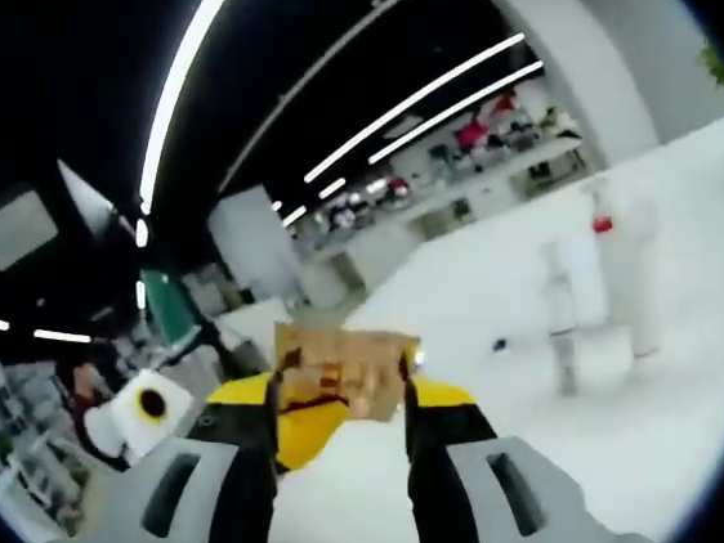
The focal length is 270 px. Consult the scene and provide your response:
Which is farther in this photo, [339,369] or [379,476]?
[379,476]

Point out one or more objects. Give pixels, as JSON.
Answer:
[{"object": "red band", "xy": [602, 224]}]

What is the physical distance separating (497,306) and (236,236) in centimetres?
432.1

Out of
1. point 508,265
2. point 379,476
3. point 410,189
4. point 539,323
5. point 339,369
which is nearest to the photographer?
point 339,369

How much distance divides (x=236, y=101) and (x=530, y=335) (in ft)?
10.659

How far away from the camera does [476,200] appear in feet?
7.172

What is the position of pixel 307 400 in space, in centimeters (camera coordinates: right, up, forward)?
(-2.4, -5.9, 11.2)

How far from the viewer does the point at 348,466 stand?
10.58 inches

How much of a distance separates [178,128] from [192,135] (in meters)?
0.277

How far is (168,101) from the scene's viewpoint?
1.375m

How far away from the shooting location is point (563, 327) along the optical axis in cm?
18.1

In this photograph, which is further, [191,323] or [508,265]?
[191,323]

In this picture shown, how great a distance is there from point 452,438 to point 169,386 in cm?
19.3

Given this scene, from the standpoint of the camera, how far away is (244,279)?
13.343ft

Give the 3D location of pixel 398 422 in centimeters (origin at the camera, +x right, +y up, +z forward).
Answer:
(4.9, -19.3, 30.9)

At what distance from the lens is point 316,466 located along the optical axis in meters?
0.287

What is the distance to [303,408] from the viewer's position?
4.41 inches

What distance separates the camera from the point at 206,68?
1.680 meters
